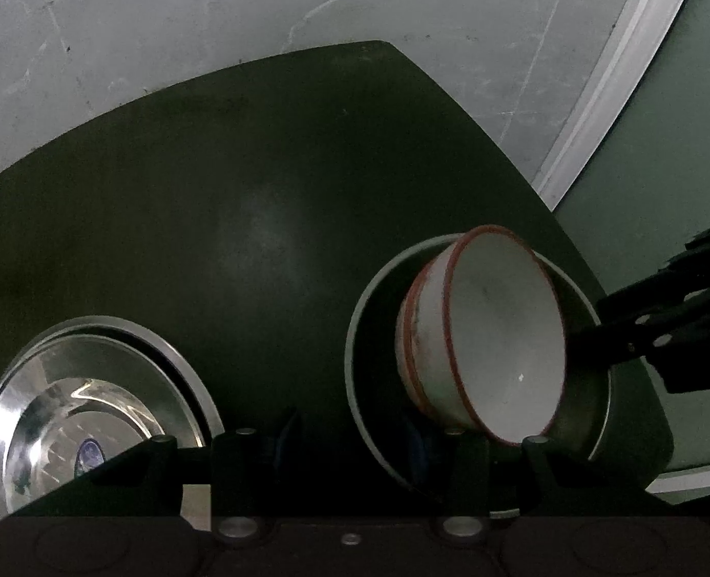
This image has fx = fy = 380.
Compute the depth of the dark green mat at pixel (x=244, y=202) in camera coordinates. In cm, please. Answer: I'd say 25.0 cm.
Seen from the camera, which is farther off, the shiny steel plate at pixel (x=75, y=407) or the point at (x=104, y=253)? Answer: The point at (x=104, y=253) is farther.
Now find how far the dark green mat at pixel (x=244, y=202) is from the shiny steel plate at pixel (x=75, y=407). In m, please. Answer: That's roughly 0.170 m.
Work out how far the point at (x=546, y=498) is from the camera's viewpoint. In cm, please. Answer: Roughly 6.1 cm from the viewpoint.
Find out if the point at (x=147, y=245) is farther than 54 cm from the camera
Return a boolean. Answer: false
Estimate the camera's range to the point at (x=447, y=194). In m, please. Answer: 0.262 m or so.
